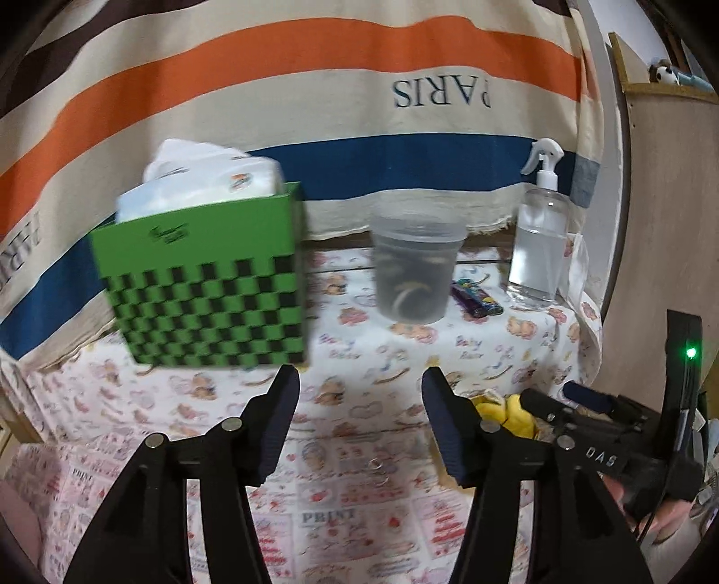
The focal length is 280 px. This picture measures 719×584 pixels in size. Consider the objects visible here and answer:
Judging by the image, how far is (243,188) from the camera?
179 millimetres

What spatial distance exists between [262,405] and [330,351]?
0.160 meters

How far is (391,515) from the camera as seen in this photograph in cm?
20.8

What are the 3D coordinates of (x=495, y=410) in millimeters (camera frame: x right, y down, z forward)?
(166, 134, 283)

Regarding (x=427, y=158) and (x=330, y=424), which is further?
(x=330, y=424)

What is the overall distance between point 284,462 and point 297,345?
0.531 ft

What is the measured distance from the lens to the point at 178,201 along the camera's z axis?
172 mm

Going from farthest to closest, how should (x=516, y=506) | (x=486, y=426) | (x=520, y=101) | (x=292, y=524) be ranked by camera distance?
(x=520, y=101)
(x=292, y=524)
(x=486, y=426)
(x=516, y=506)

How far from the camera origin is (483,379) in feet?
0.943

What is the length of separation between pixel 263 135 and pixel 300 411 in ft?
0.940

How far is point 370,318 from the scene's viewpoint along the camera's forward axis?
0.277 meters

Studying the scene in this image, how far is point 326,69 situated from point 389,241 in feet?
0.615

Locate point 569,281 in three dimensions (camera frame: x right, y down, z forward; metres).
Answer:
(0.277, -0.024, 0.283)

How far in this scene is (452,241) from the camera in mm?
230

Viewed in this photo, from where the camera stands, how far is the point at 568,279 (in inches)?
11.12

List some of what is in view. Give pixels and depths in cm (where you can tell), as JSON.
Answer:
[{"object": "clear spray bottle", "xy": [539, 238]}, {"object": "yellow cloth", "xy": [508, 411], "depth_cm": 26.8}, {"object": "frosted plastic cup", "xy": [416, 267], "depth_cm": 24.5}, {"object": "green checked box", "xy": [207, 288], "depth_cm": 17.5}]

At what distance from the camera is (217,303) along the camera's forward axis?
18.2 cm

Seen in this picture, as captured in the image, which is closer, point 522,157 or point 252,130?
point 252,130
